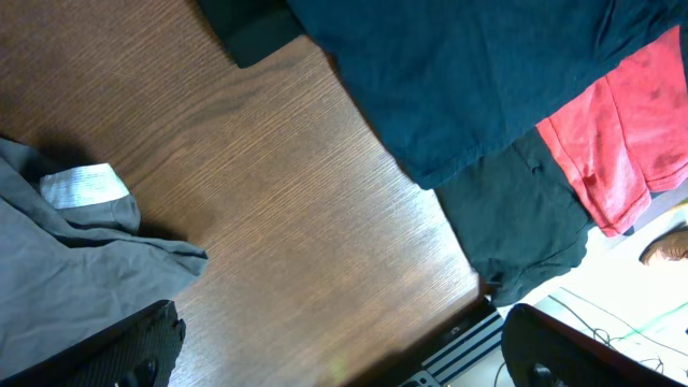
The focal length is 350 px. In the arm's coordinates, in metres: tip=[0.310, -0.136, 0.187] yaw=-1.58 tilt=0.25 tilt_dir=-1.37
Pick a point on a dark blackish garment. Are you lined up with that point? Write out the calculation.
Dark blackish garment: pixel (514, 211)
Going straight down, the gripper lands at: (281, 146)
Error right in the image ≈ 0.217 m
Error up in the image ≈ -0.073 m
Image right, in the arm's axes = (cos(yaw), sin(yaw)) = (cos(-1.58), sin(-1.58)) = (-0.009, -1.000)
Image up, in the arm's axes = (-sin(yaw), cos(yaw)) = (1.000, -0.009)
Move = error right × image right + error up × image up = 0.217 × (-0.009, -1.000) + (-0.073) × (1.000, -0.009) = (-0.075, -0.216) m
New position = tip + move = (0.310, -0.136) + (-0.075, -0.216) = (0.235, -0.352) m
Length of the move = √((-0.075)² + (-0.216)²) = 0.229 m
Lined up (within 0.02 m)? 0.229 ≥ 0.02, so no
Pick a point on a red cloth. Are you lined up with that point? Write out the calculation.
Red cloth: pixel (615, 134)
Going straight down, the gripper lands at: (281, 146)
Error right in the image ≈ 0.298 m
Error up in the image ≈ 0.001 m
Image right, in the arm's axes = (cos(yaw), sin(yaw)) = (cos(-1.58), sin(-1.58)) = (-0.009, -1.000)
Image up, in the arm's axes = (-sin(yaw), cos(yaw)) = (1.000, -0.009)
Move = error right × image right + error up × image up = 0.298 × (-0.009, -1.000) + 0.001 × (1.000, -0.009) = (-0.002, -0.298) m
New position = tip + move = (0.310, -0.136) + (-0.002, -0.298) = (0.308, -0.434) m
Length of the move = √((-0.002)² + (-0.298)²) = 0.298 m
Lined up (within 0.02 m)? 0.298 ≥ 0.02, so no
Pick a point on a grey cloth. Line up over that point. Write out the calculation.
Grey cloth: pixel (84, 273)
Going straight down, the gripper lands at: (281, 146)
Error right in the image ≈ -0.151 m
Error up in the image ≈ -0.083 m
Image right, in the arm's axes = (cos(yaw), sin(yaw)) = (cos(-1.58), sin(-1.58)) = (-0.009, -1.000)
Image up, in the arm's axes = (-sin(yaw), cos(yaw)) = (1.000, -0.009)
Move = error right × image right + error up × image up = -0.151 × (-0.009, -1.000) + (-0.083) × (1.000, -0.009) = (-0.082, 0.152) m
New position = tip + move = (0.310, -0.136) + (-0.082, 0.152) = (0.228, 0.016) m
Length of the move = √((-0.082)² + 0.152²) = 0.173 m
Lined up before moving (within 0.02 m)? 0.173 ≥ 0.02, so no
